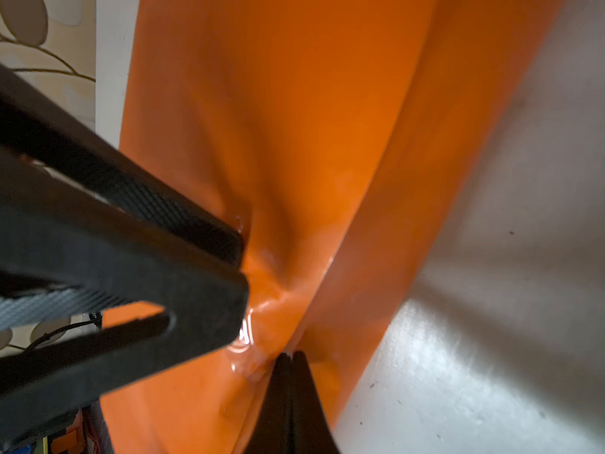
For this photo, is pixel [5, 52] or pixel [435, 370] closer to the camera? Answer: pixel [435, 370]
Could you estimate how far pixel [590, 391] is from the camera? No need to be exact. Answer: approx. 4 in
What's the z-distance of pixel [276, 387] from the camera? No need to be exact. Answer: approx. 3 in
Determine whether pixel [294, 99] is located at a distance greater than 4 in from the camera. Answer: no
Estimate the true distance between pixel [294, 99] and pixel [5, 52]. No need to be exact. Answer: approx. 25 in
What distance separates pixel [472, 288] from the camera? No need to be exact. Answer: approx. 4 in
Estimate the true distance between pixel [276, 387] and pixel [472, 288]. No need to be exact. Answer: approx. 3 in
pixel [479, 223] further than 9.8 in from cam Answer: no
